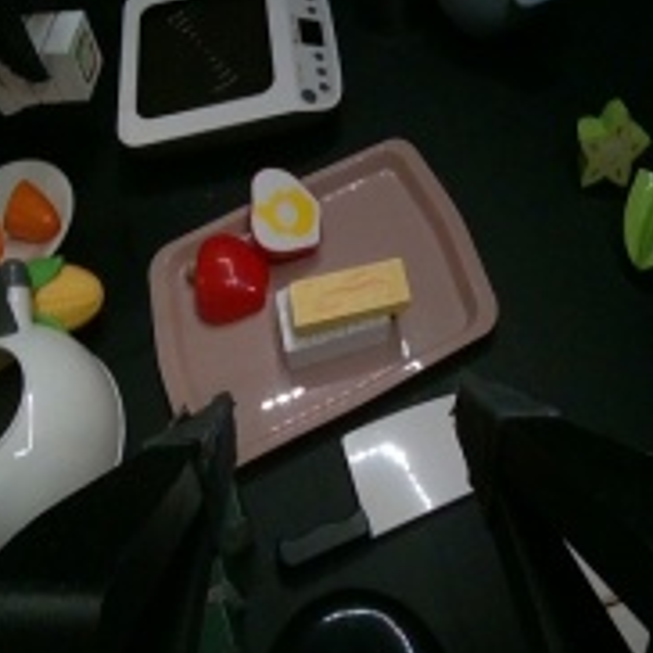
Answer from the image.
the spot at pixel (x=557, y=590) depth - 11.1 centimeters.
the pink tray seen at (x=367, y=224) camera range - 45.9 centimeters.
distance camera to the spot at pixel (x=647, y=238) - 40.8 centimeters.
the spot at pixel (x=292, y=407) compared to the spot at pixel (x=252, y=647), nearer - The spot at pixel (x=252, y=647).
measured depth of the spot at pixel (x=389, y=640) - 28.8 centimeters.
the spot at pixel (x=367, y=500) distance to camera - 36.0 centimeters.
